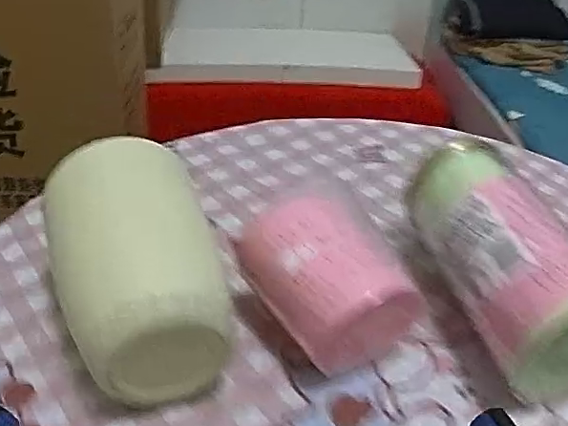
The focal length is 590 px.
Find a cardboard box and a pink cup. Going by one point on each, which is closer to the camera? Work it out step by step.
Cardboard box: at (7, 16), depth ~ 83.4 cm
Pink cup: at (320, 266), depth ~ 24.0 cm
Depths: 24.0 < 83.4
Closer to the camera: pink cup
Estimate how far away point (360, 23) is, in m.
1.555
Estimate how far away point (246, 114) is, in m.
1.339
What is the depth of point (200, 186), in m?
0.376
